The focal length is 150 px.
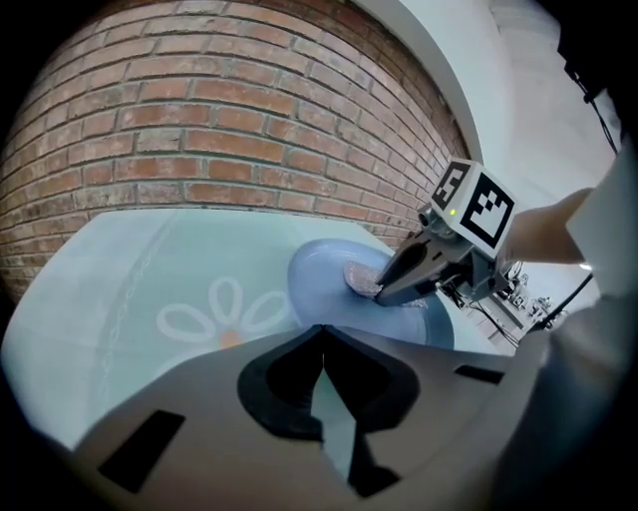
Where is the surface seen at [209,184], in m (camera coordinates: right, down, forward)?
(-0.256, -0.162, 0.283)

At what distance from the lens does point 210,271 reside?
6.50 inches

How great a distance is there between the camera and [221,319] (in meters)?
0.123

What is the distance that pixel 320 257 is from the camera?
24.9cm

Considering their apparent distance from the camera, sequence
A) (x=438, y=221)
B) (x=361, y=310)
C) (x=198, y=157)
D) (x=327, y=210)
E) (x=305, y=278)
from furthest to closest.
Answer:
(x=327, y=210)
(x=198, y=157)
(x=305, y=278)
(x=361, y=310)
(x=438, y=221)

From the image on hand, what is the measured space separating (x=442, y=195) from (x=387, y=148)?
1.490 feet

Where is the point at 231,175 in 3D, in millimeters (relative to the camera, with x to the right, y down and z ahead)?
(-207, -185, 297)

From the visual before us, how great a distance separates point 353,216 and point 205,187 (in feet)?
1.550

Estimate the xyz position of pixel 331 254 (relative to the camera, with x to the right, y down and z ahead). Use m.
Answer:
(0.020, 0.000, 0.267)

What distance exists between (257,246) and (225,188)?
196 millimetres

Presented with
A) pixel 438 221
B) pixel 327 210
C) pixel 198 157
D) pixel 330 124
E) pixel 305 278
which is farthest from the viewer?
pixel 327 210

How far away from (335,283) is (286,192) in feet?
0.969

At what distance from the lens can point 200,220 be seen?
0.259m

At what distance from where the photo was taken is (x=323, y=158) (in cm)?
37.3

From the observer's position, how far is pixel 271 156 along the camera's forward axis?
314 millimetres

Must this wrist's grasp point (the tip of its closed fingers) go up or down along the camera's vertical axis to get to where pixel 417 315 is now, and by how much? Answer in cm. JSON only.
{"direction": "down", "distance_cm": 4.0}

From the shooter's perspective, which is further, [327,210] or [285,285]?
[327,210]

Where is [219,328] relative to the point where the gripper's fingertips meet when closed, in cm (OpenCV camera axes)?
(-10.1, 1.6, 0.5)

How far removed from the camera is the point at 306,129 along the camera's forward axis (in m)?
0.308

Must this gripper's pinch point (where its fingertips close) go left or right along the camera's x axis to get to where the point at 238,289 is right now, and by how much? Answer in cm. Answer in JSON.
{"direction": "left", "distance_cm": 10.3}

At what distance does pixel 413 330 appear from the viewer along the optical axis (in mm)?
172

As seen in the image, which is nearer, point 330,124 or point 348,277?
point 348,277

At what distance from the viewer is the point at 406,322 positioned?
0.179 metres

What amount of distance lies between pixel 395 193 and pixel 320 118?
432 millimetres

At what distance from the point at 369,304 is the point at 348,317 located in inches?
1.75

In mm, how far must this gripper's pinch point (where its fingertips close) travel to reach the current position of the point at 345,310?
71

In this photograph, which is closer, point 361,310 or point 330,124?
point 361,310
